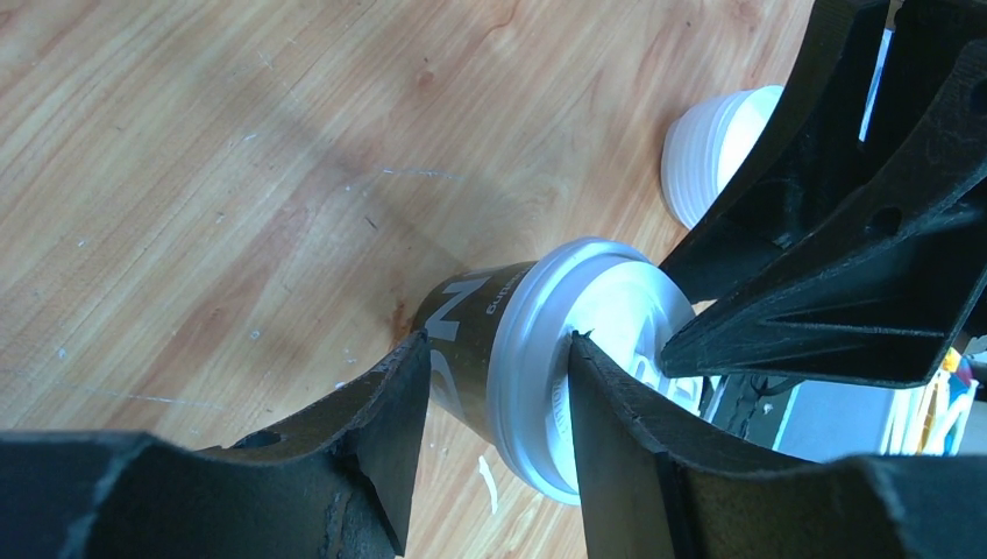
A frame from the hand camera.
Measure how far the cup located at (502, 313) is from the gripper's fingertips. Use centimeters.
1.1 cm

